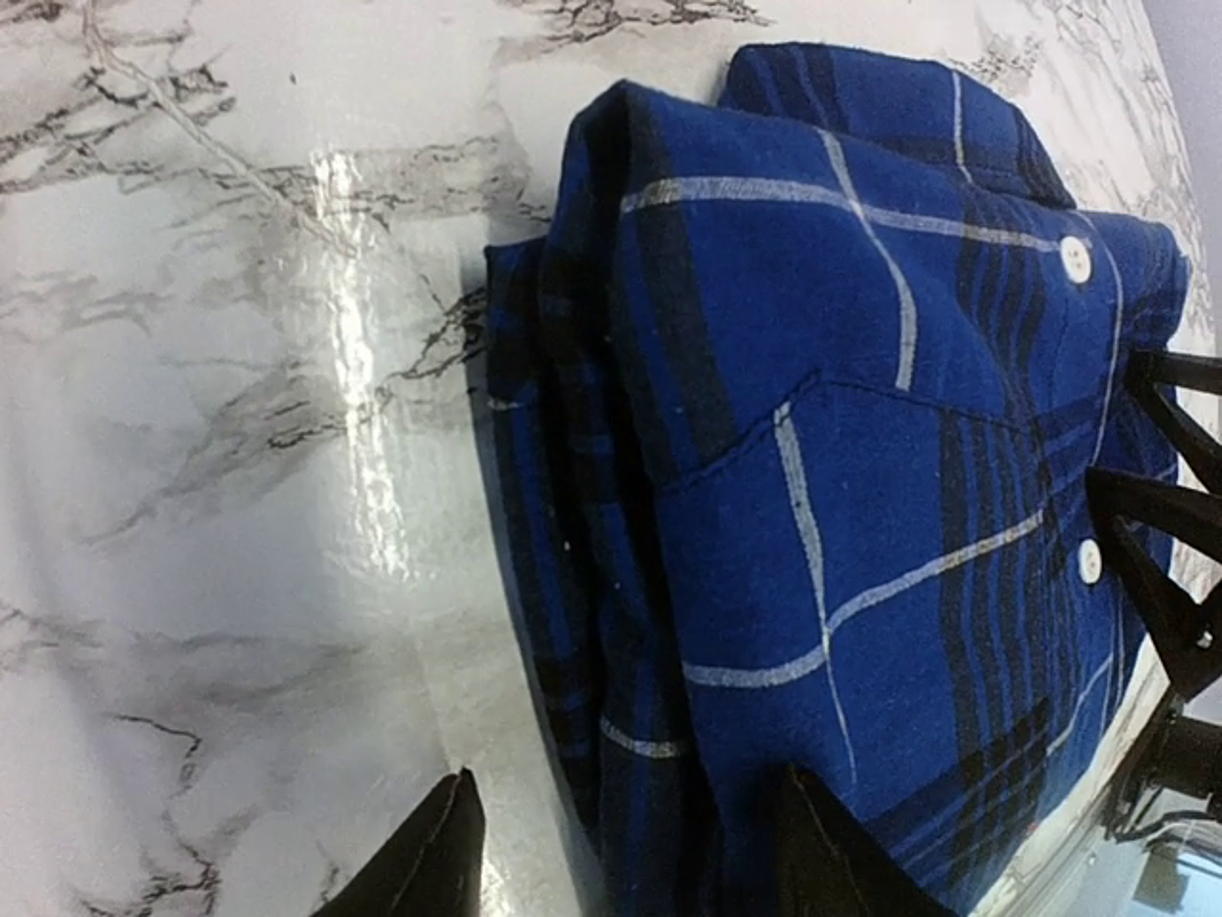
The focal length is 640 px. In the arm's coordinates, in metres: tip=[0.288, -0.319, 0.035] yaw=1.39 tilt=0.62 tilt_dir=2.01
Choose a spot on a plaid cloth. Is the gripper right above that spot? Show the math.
Plaid cloth: pixel (804, 367)
Going straight down, the gripper lands at: (610, 788)
Gap right in the image ≈ 0.024 m
Gap up in the image ≈ 0.067 m
Image right, in the arm's axes = (cos(yaw), sin(yaw)) = (cos(1.39), sin(1.39)) = (0.180, 0.984)
Image up, in the arm's axes = (-sin(yaw), cos(yaw)) = (-0.984, 0.180)
Move = gap right × image right + gap up × image up = 0.024 × (0.180, 0.984) + 0.067 × (-0.984, 0.180) = (-0.062, 0.036) m
Goal = tip + move = (0.288, -0.319) + (-0.062, 0.036) = (0.226, -0.283) m
Distance to move = √((-0.062)² + 0.036²) = 0.072 m
Lined up (within 0.02 m)? 0.072 ≥ 0.02, so no
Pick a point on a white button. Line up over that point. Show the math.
White button: pixel (1075, 256)
Going straight down, the gripper lands at: (610, 788)
Gap right in the image ≈ 0.130 m
Gap up in the image ≈ 0.103 m
Image right, in the arm's axes = (cos(yaw), sin(yaw)) = (cos(1.39), sin(1.39)) = (0.180, 0.984)
Image up, in the arm's axes = (-sin(yaw), cos(yaw)) = (-0.984, 0.180)
Move = gap right × image right + gap up × image up = 0.130 × (0.180, 0.984) + 0.103 × (-0.984, 0.180) = (-0.078, 0.146) m
Goal = tip + move = (0.288, -0.319) + (-0.078, 0.146) = (0.210, -0.173) m
Distance to move = √((-0.078)² + 0.146²) = 0.166 m
Lined up before the move (within 0.02 m)? 0.166 ≥ 0.02, so no
